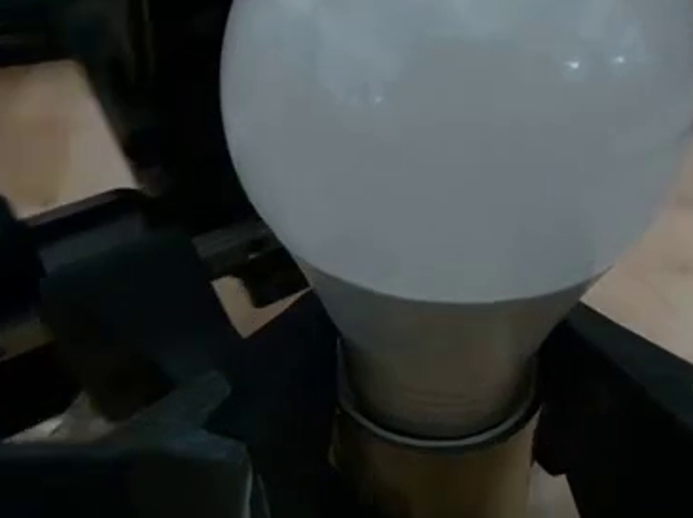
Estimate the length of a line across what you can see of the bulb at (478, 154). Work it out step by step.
True span: about 5.2 cm
Edge pixels: (231, 154), (684, 154)
Apparent span = 684 - 231 = 453 px
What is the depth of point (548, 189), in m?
0.066
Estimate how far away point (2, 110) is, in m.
0.402
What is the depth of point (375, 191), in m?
0.067
